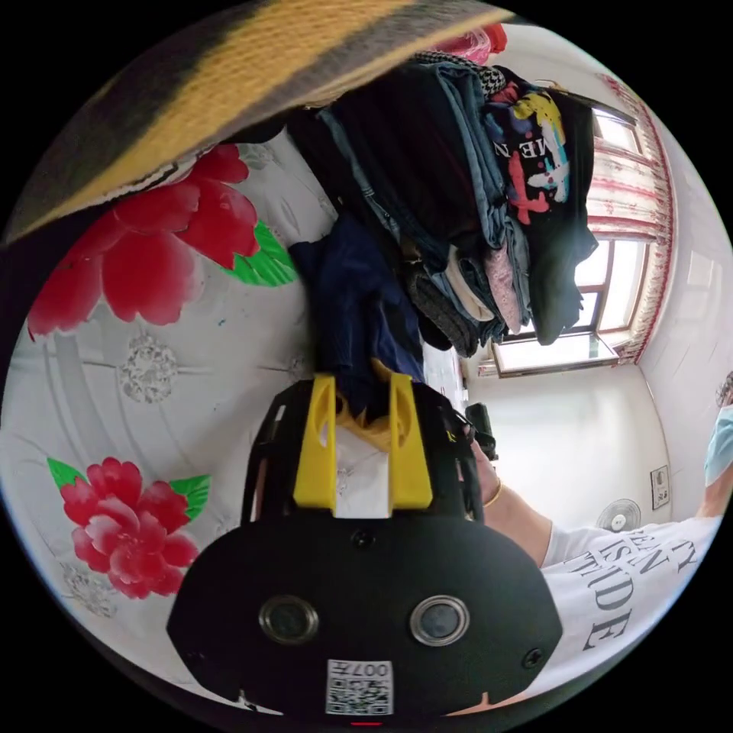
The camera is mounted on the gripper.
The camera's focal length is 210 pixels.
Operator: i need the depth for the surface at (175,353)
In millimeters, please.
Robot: 87
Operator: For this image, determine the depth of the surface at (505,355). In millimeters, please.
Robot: 2185
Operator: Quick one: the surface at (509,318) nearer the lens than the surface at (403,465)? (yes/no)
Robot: No
